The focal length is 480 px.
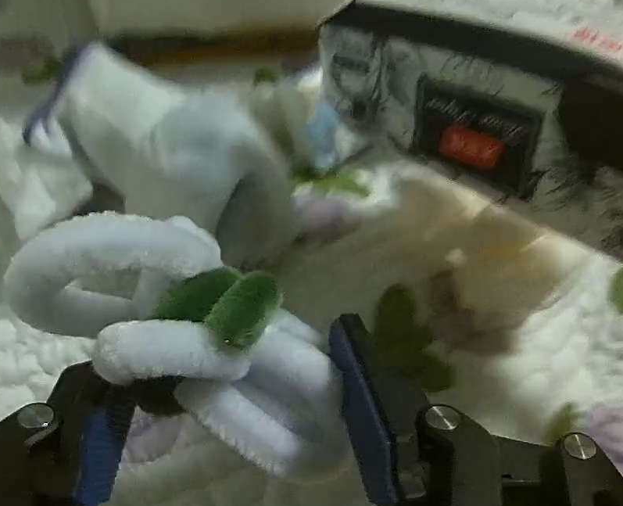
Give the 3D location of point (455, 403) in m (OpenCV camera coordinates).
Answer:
(0.060, 0.062, 0.186)

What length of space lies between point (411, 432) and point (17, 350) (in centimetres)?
15.1

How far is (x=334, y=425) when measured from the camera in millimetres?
99

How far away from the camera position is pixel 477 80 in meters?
0.100

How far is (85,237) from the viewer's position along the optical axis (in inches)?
3.47

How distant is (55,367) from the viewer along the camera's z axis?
0.159 m

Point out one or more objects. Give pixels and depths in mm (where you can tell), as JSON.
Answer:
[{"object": "white fuzzy toy", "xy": [162, 304]}, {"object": "sock", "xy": [178, 156], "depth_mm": 163}]

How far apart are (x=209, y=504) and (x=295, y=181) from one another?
162 millimetres

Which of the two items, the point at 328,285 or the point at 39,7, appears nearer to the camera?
the point at 328,285

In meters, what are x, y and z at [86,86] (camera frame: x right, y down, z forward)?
(-0.094, -0.070, 0.179)

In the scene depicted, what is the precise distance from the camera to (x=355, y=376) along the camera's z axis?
9.4 cm

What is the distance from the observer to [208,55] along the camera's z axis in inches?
11.29

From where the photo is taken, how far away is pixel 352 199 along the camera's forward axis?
0.806 ft

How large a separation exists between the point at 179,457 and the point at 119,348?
3.66 inches

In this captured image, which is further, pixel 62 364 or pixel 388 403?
pixel 62 364

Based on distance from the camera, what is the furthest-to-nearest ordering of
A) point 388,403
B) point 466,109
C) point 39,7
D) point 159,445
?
1. point 39,7
2. point 159,445
3. point 466,109
4. point 388,403

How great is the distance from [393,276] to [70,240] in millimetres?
156

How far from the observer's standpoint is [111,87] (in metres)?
0.182
